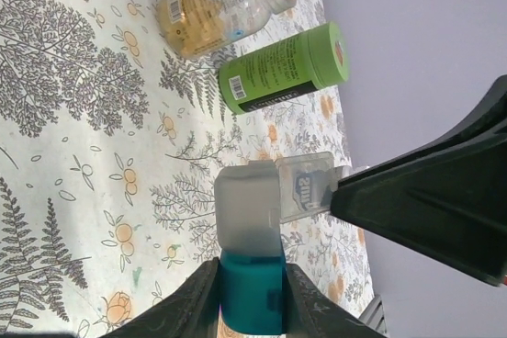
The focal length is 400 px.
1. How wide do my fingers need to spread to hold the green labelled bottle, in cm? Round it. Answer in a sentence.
Edge to edge, the green labelled bottle spans 5 centimeters.
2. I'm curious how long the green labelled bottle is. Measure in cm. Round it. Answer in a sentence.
The span of the green labelled bottle along its longest direction is 11 centimeters.
